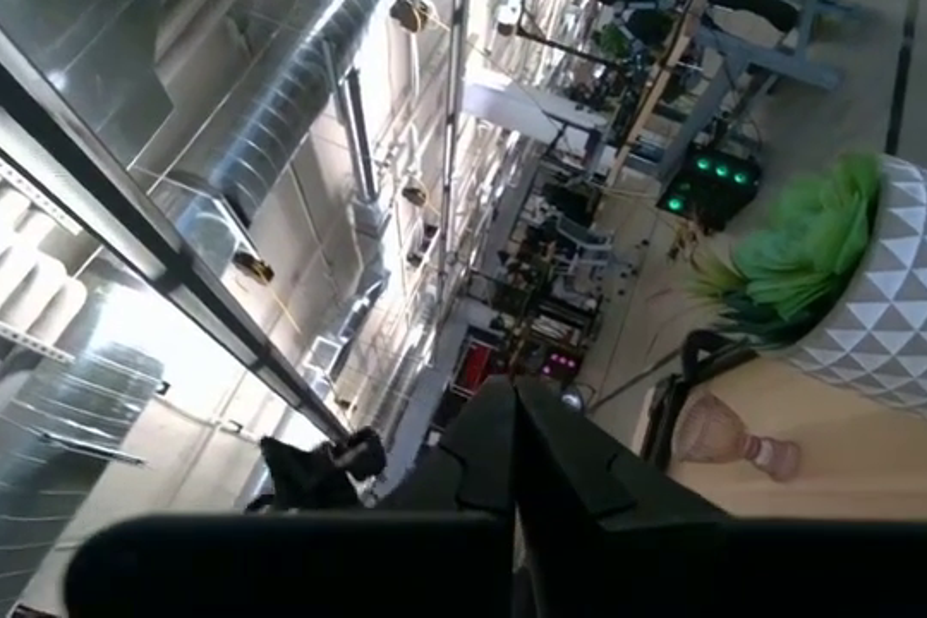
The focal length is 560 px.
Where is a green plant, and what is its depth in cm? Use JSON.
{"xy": [773, 285], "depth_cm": 29.7}
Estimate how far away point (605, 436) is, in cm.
7.8
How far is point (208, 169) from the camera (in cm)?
264.4
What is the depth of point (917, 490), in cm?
34.6
